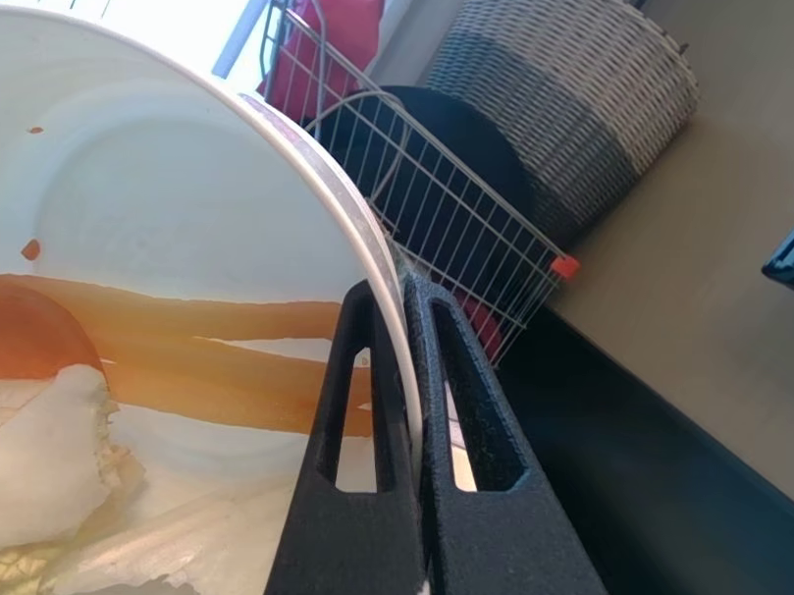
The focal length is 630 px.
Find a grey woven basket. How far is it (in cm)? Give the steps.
Pixel: (562, 63)
Endpoints: (460, 11), (646, 168)
Size in the image = √((646 - 460)² + (168 - 11)²) = 243 px
Physical size ≈ 36.9 cm
Distance = focal length × physical size / size in the image = 630 × 36.9 / 243 = 95.7 cm
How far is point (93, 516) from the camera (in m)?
0.138
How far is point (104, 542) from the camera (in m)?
0.141
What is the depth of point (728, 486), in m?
0.717
